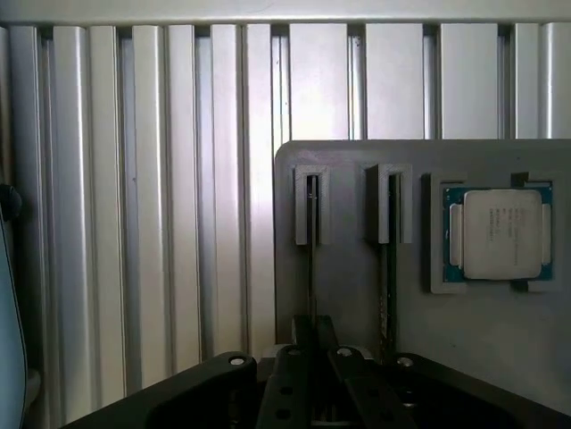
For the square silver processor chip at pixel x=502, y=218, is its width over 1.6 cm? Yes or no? Yes
